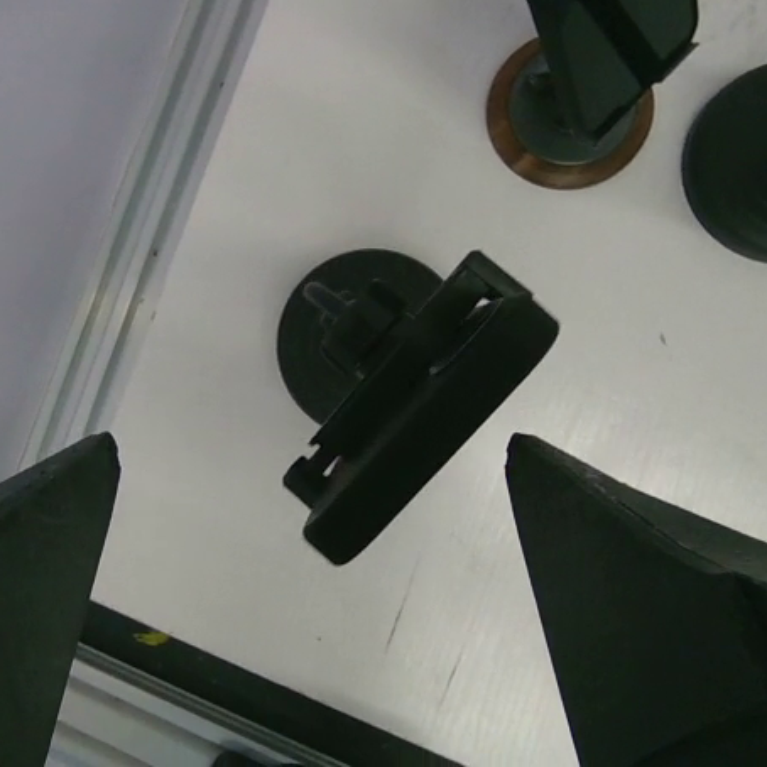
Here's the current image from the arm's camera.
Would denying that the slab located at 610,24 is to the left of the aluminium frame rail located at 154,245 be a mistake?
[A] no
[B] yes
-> A
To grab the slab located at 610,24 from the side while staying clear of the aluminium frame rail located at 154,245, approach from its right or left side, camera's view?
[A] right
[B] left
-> A
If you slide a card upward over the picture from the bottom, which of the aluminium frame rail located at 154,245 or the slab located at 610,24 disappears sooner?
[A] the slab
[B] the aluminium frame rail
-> B
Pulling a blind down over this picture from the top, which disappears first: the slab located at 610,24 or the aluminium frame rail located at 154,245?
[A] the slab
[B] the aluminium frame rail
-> A
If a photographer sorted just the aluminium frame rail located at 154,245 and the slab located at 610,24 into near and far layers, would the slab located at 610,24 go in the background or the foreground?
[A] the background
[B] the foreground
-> B
